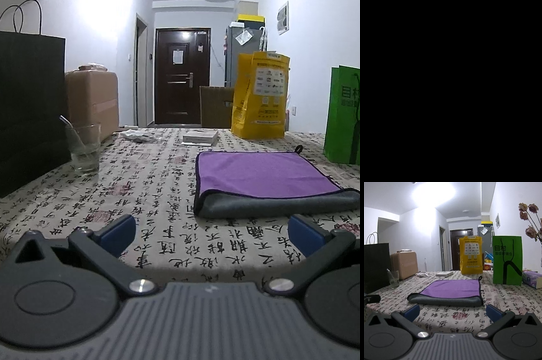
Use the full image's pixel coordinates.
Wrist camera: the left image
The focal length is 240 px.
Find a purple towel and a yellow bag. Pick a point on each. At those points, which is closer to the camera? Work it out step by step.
Purple towel: pixel (262, 175), depth ≈ 49.5 cm
Yellow bag: pixel (260, 98), depth ≈ 77.5 cm
Depths: 49.5 < 77.5
Closer: purple towel
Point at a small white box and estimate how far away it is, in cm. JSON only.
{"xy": [199, 137], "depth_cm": 73.8}
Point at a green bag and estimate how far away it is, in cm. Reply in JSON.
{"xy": [356, 119], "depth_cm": 56.0}
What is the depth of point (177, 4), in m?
4.12
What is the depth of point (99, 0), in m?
2.40
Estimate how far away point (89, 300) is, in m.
0.05
